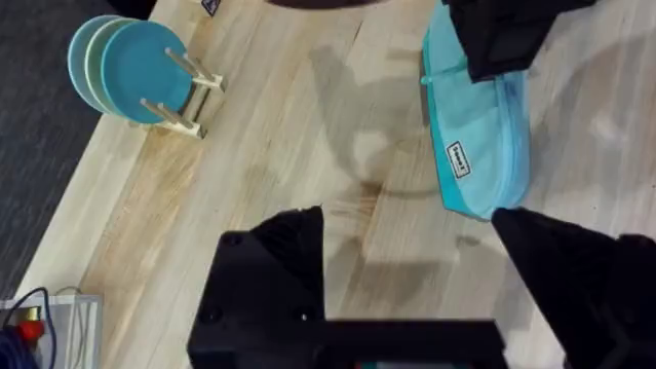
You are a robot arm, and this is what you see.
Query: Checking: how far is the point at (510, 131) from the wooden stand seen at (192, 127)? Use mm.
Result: 353
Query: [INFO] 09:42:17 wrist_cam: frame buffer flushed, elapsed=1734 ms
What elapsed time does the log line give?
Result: 1734 ms
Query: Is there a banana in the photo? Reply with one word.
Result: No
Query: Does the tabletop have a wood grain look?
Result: Yes, the tabletop has a light wood grain look.
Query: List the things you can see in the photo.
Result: Plates in a rack, a light blue pouch, a bin with a cable, a wooden table, black gripper parts
